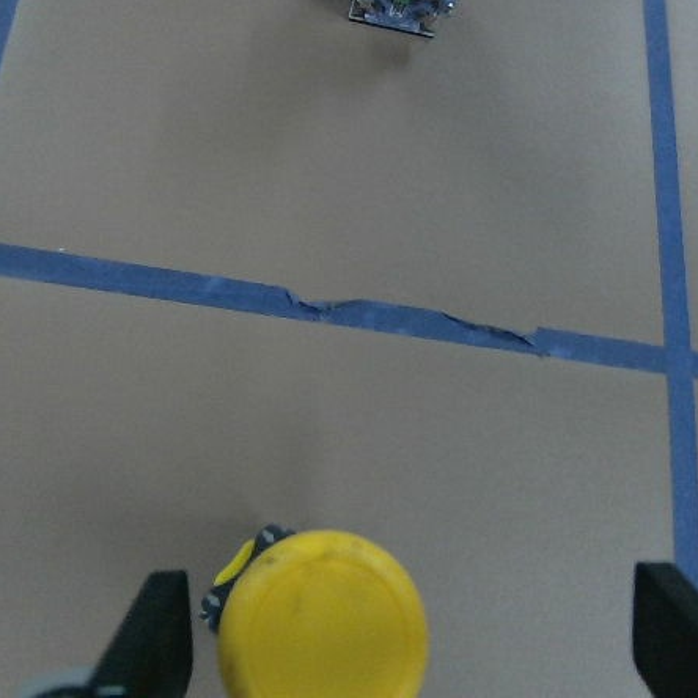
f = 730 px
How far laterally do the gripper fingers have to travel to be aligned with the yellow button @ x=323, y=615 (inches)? 0.7 inches to the left
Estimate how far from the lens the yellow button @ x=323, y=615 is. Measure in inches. 6.2 inches
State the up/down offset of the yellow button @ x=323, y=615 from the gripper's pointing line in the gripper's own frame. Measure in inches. 0.2 inches down
